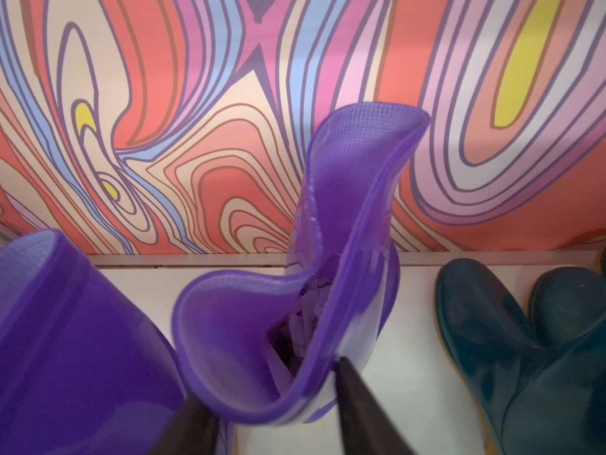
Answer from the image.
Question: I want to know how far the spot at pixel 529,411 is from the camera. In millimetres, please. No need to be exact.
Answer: 188 mm

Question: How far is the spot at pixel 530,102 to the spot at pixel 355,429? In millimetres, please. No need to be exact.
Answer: 322 mm

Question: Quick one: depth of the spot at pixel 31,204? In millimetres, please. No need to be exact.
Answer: 368 mm

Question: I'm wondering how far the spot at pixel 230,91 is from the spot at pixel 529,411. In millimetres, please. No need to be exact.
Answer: 342 mm

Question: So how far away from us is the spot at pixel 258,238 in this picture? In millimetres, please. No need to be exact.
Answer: 415 mm

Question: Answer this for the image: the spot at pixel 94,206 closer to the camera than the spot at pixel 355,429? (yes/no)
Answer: No

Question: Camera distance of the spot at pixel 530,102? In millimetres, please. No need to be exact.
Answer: 263 mm

